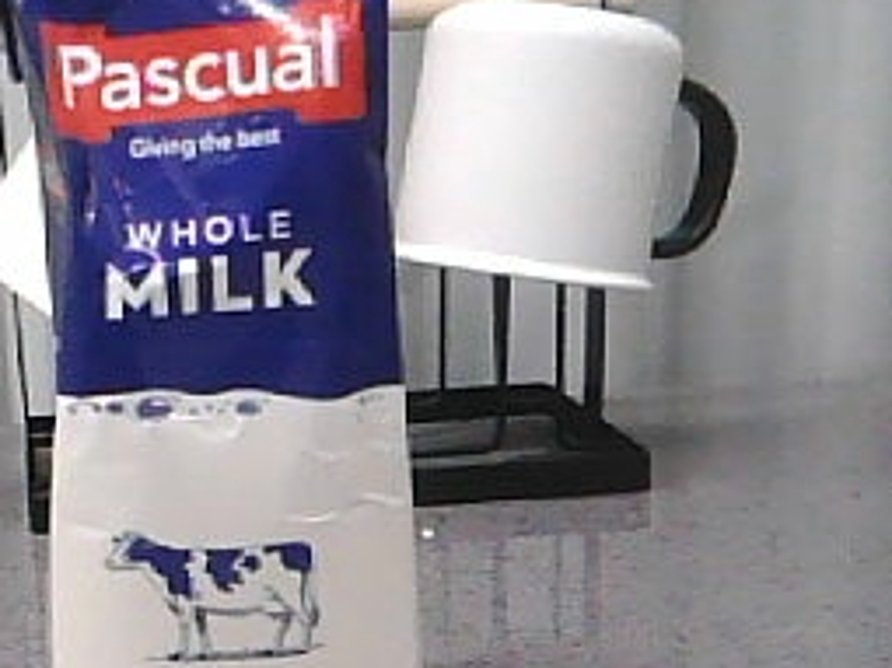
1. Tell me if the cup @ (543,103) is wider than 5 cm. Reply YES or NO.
YES.
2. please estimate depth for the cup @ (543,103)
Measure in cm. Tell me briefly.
The depth is 55.9 cm.
